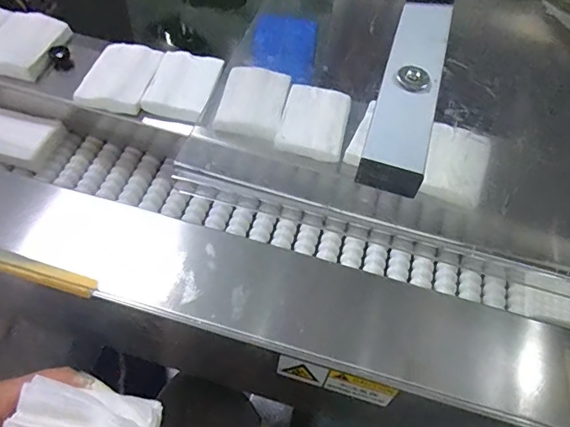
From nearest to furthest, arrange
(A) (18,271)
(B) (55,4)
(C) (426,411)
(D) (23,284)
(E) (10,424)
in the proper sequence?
(E) (10,424) → (A) (18,271) → (D) (23,284) → (B) (55,4) → (C) (426,411)

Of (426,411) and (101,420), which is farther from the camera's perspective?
(426,411)

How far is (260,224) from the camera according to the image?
1.822ft

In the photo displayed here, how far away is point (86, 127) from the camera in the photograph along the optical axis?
0.632 meters

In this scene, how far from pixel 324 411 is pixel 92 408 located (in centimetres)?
83.9

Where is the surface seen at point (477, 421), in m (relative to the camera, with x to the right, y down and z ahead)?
(0.414, 0.448, 1.028)

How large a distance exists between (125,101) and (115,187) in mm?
105

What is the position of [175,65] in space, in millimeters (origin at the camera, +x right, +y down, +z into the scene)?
(-133, -179, 577)

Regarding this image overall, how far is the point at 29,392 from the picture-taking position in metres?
0.345

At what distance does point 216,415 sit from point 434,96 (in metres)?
0.468

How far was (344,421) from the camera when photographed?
108.5 centimetres

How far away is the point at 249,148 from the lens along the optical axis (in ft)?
1.761

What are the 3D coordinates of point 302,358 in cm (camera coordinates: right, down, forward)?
(1.5, 12.2, 40.3)

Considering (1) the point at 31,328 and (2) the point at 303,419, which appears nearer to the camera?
(1) the point at 31,328

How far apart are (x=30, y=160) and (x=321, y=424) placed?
85.0cm

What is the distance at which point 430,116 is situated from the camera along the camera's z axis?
0.801 feet

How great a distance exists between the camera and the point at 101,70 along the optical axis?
56.8cm

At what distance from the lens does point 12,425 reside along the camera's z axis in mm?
328

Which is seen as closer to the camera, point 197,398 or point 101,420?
point 101,420

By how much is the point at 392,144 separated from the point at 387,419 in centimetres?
99.0

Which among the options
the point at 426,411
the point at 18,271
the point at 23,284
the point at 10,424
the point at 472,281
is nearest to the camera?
the point at 10,424

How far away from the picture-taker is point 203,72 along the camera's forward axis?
0.576 metres

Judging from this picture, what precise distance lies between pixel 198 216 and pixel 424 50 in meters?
0.350
